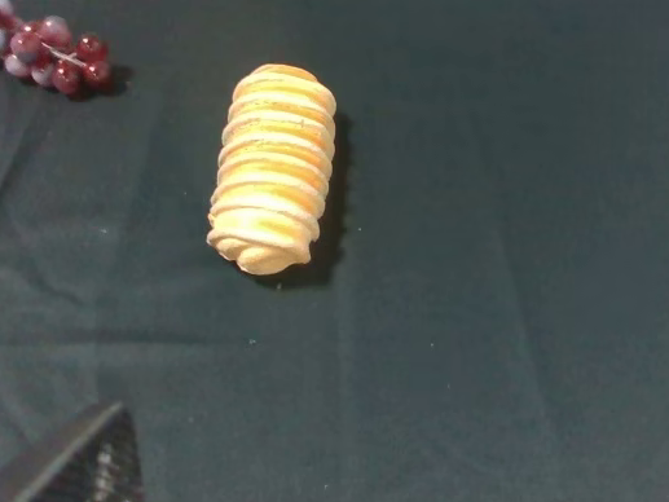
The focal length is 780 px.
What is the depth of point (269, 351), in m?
0.393
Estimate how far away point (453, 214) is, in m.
0.453
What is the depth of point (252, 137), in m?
0.438
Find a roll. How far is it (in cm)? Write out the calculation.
Pixel: (273, 168)
Edge pixels: (217, 160), (329, 180)
Size in the image = √((329 - 217)² + (180 - 160)²) = 114 px
True size ≈ 6.5 cm
Depth = focal length · true size / size in the image = 780 · 6.5 / 114 = 44.5 cm
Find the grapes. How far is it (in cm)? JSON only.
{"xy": [53, 52], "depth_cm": 49.9}
